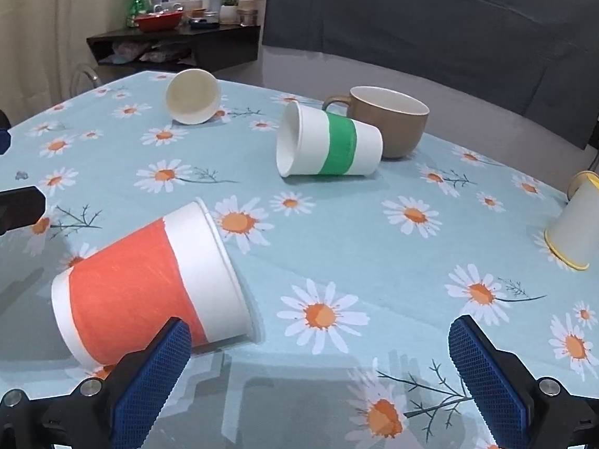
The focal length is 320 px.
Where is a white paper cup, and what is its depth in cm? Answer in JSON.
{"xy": [315, 142], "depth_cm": 27.2}
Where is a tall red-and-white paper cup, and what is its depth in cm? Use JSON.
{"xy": [114, 300], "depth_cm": 12.0}
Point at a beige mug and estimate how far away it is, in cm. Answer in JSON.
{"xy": [396, 114], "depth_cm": 32.1}
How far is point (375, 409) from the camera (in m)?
0.150
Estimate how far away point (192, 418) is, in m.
0.132
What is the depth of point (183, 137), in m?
0.353
